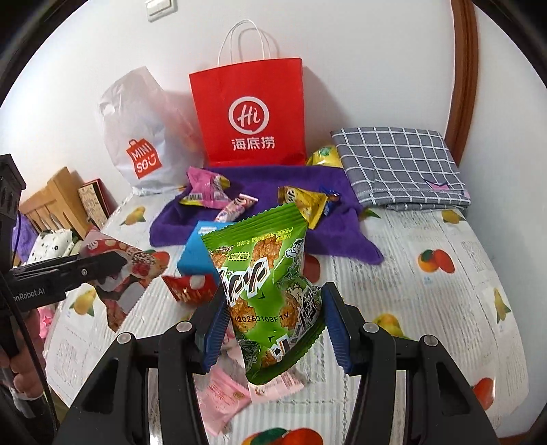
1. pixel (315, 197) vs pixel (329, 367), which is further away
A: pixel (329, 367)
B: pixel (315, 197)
B
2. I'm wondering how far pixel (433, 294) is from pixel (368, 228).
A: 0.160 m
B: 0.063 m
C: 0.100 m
A
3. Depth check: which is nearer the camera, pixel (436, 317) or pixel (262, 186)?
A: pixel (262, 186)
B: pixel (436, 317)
B
